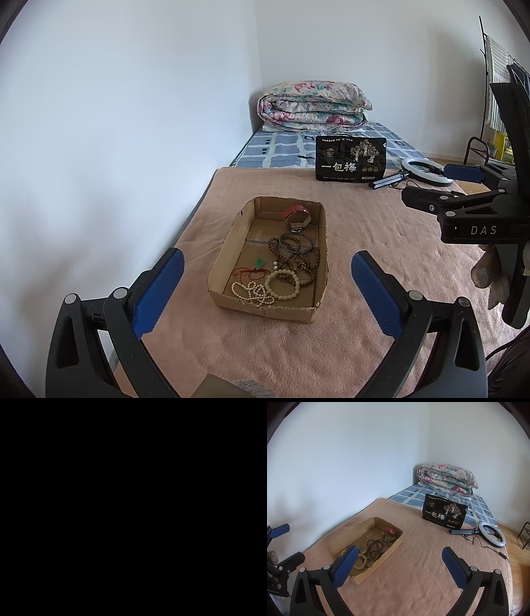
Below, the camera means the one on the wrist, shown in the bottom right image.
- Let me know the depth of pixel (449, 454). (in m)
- 1.17 metres
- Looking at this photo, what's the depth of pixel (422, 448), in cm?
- 111 centimetres
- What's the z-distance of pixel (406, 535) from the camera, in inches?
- 18 inches
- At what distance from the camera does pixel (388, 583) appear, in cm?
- 27 centimetres
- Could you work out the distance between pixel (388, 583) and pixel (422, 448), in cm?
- 146 centimetres
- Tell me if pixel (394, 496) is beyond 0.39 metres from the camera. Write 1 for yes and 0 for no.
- 1
